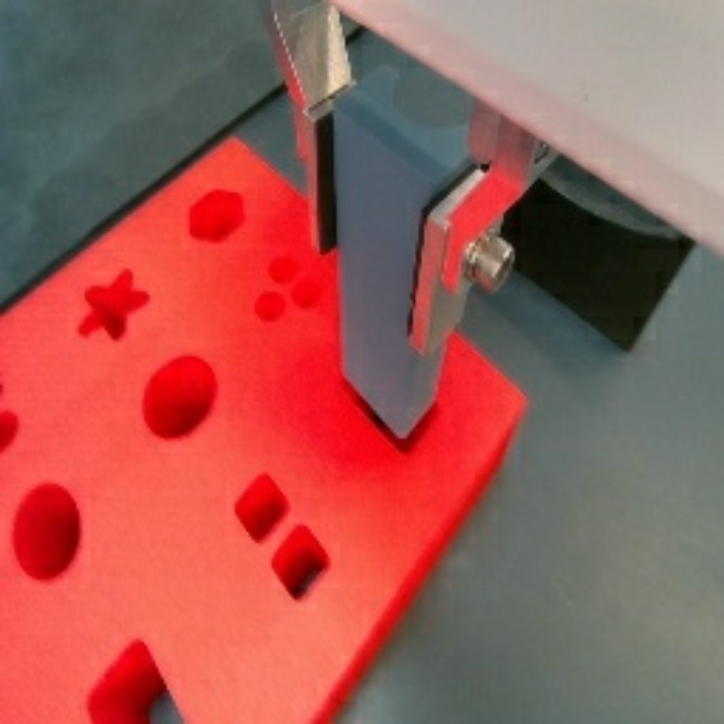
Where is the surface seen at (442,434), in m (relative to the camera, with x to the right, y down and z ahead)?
(0.040, 0.023, 0.199)

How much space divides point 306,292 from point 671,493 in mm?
210

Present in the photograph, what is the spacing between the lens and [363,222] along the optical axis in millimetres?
145

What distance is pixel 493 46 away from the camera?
73 millimetres

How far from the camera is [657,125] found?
0.06 m

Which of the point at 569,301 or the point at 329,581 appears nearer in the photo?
the point at 329,581

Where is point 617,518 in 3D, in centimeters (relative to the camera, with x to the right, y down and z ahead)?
(13.7, 6.0, 22.8)

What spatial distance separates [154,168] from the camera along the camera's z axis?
0.35 metres

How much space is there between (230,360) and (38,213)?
0.21 metres

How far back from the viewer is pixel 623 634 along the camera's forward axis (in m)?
0.20

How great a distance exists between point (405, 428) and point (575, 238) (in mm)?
153

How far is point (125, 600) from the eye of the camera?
0.576 feet

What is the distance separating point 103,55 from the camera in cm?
33.1

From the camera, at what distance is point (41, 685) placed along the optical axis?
16.4cm

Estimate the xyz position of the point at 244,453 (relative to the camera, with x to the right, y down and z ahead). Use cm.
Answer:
(-4.9, 3.0, 20.0)

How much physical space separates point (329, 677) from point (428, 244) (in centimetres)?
12.1

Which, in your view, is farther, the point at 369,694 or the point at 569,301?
the point at 569,301

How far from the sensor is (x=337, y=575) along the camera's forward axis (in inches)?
6.93

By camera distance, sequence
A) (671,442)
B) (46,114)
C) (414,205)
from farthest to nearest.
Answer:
(46,114), (671,442), (414,205)

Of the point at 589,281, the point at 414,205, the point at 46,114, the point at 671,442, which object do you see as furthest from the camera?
the point at 46,114

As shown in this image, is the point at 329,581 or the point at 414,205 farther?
the point at 329,581

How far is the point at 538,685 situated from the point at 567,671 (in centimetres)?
1.4

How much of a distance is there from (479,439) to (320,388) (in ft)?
0.25
